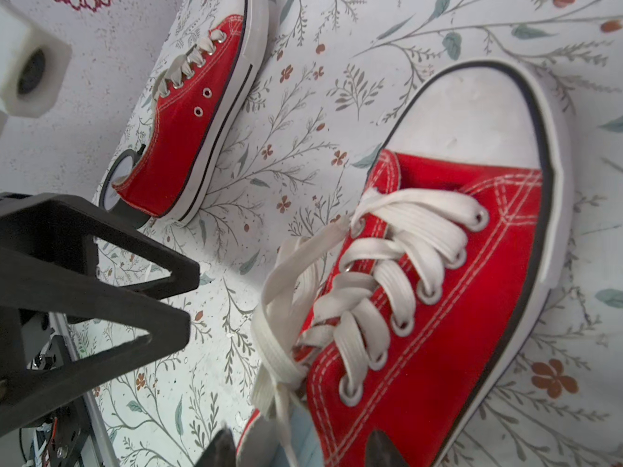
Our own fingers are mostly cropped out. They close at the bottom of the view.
the shoe located at <417, 322> forward distance from tips along the gripper's pointing direction - 3.4 cm
the white shoelace located at <180, 67> along-axis offset from the jaw tips - 29.0 cm
the shoe located at <417, 322> sideways correction - right by 4.3 cm
lateral correction for the white shoelace located at <180, 67> - left by 11.9 cm
